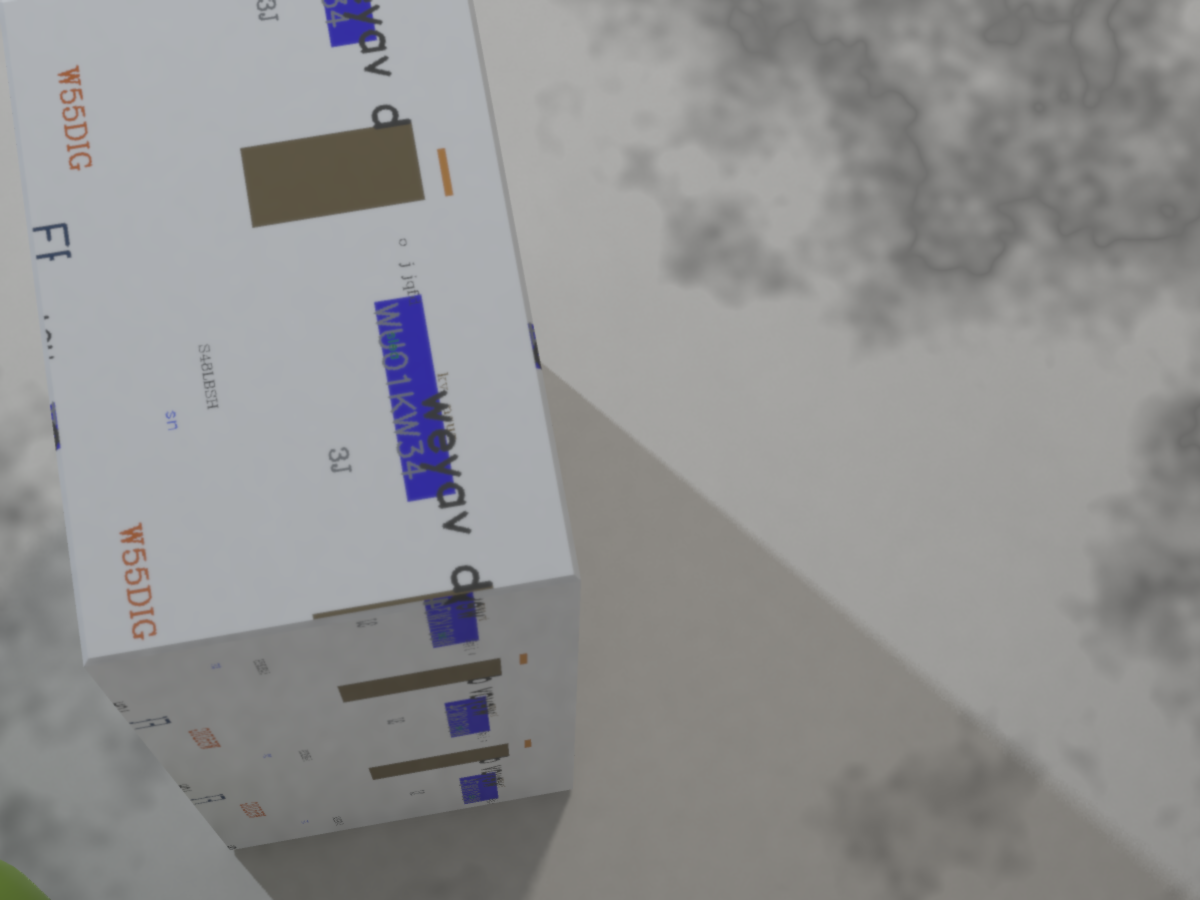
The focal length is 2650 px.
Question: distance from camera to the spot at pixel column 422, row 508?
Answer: 34.5 cm

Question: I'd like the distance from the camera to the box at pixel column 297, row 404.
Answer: 34.9 cm

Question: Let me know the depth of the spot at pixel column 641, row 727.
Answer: 50.1 cm

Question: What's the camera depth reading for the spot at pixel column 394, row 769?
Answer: 44.5 cm

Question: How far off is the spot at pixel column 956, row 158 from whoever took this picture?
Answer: 53.6 cm

